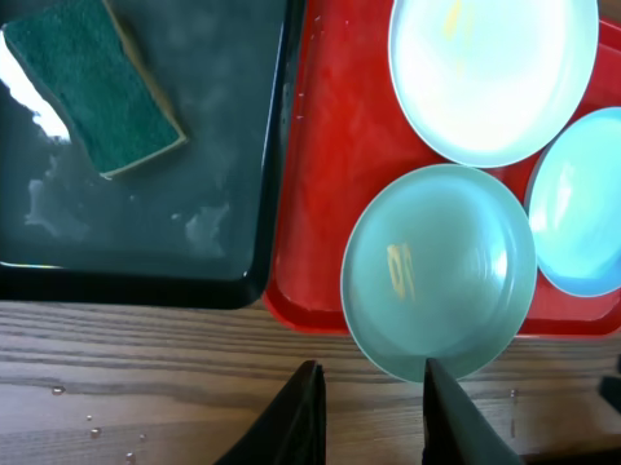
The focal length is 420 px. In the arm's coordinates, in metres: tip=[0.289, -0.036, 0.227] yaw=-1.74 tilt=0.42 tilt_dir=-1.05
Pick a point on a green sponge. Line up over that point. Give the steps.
Green sponge: pixel (73, 47)
Where the gripper would land: (272, 221)
Offset right in the picture ≈ -0.109 m
Offset up in the picture ≈ 0.107 m
Picture right, in the arm's axes = (cos(yaw), sin(yaw)) = (cos(-1.74), sin(-1.74)) = (-0.168, -0.986)
Picture up, in the arm's axes = (-sin(yaw), cos(yaw)) = (0.986, -0.168)
Move = offset right × picture right + offset up × picture up = -0.109 × (-0.168, -0.986) + 0.107 × (0.986, -0.168) = (0.124, 0.089) m
Target = tip + move = (0.289, -0.036) + (0.124, 0.089) = (0.413, 0.053) m
Length of the move = √(0.124² + 0.089²) = 0.153 m
Already lined up (within 0.02 m)? 0.153 ≥ 0.02, so no
